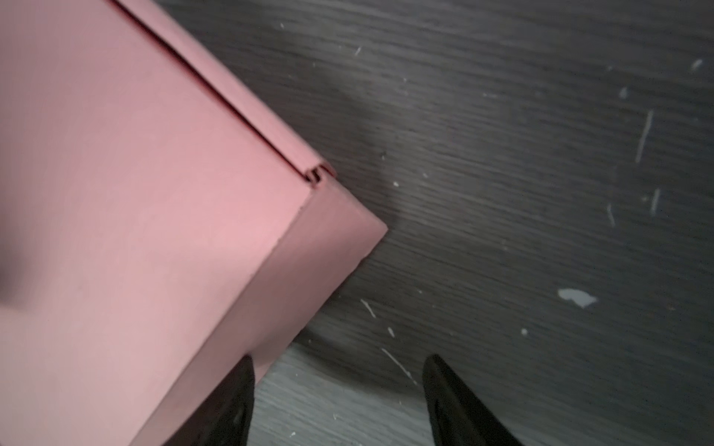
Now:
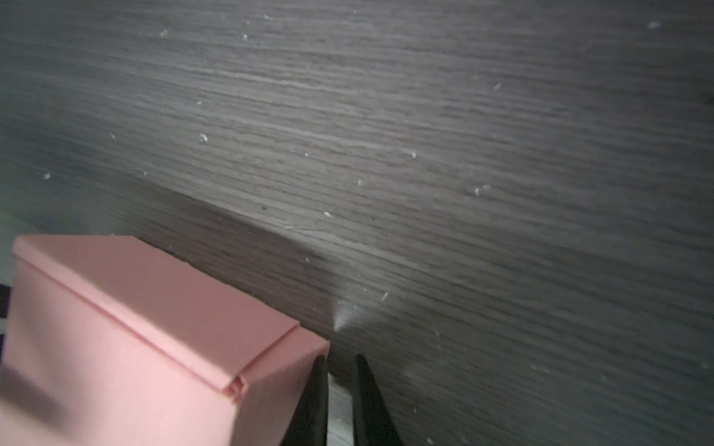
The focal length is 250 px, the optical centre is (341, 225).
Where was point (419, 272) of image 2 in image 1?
[390, 22]
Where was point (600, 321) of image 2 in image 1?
[537, 43]
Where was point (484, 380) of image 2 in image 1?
[443, 117]
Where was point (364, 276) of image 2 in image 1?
[338, 35]
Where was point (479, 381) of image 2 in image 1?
[439, 118]
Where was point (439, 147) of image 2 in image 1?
out of view
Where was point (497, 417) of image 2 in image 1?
[452, 148]
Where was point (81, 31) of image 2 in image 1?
out of view
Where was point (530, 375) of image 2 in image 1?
[481, 104]
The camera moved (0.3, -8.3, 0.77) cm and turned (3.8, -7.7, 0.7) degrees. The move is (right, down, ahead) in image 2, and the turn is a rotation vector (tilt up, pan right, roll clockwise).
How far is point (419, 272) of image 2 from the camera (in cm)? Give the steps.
Same point in image 1: (390, 22)
Lens distortion: small, but non-square pixels can throw off triangulation
Depth ≈ 9.0 cm
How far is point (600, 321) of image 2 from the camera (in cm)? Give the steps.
Same point in image 1: (537, 43)
Lens distortion: small, but non-square pixels can throw off triangulation
Depth ≈ 7.5 cm
